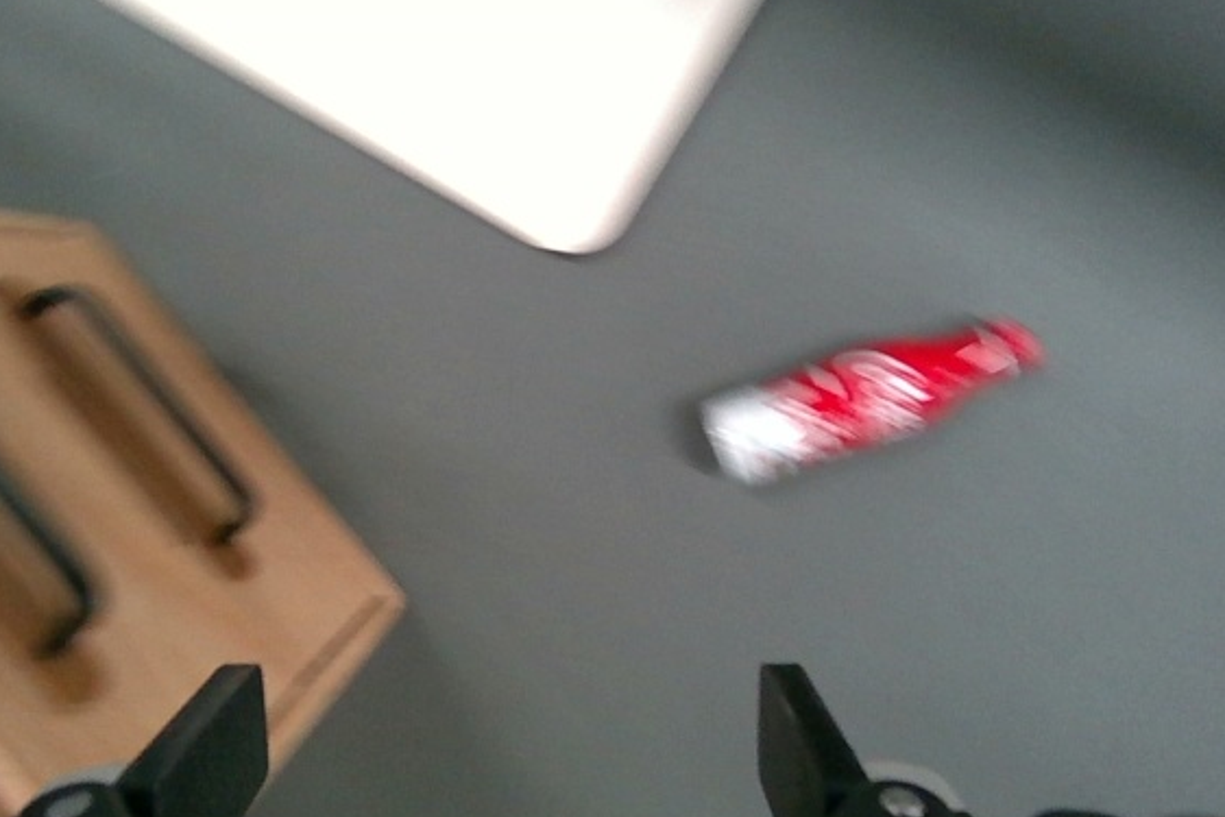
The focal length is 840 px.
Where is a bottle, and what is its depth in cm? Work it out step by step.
Position in the image: (872, 395)
Endpoints: (712, 448), (1039, 339)
Span in pixels = √((1039 - 712)² + (448 - 339)²) = 345 px
Real span ≈ 20.9 cm
Distance = focal length · real span / span in pixels = 840 · 20.9 / 345 = 50.9 cm
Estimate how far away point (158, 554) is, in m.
0.401
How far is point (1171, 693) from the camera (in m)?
0.533
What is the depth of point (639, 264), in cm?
53.3
